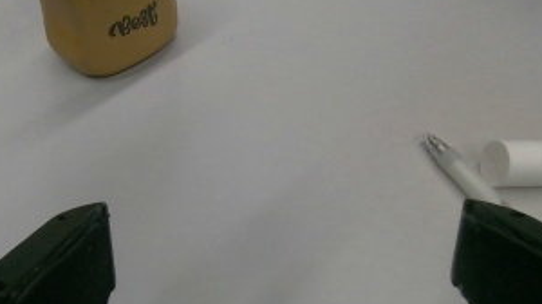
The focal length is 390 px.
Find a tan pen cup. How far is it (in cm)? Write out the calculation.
Location: (111, 17)
Opposite edges: (46, 27), (176, 27)
Span in pixels = 176 − 46 = 130 px
Physical span ≈ 7.9 cm
Distance = focal length × physical span ÷ span in pixels = 390 × 7.9 ÷ 130 = 23.7 cm
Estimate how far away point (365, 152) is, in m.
0.22
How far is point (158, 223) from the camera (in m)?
0.20
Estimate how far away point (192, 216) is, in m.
0.20
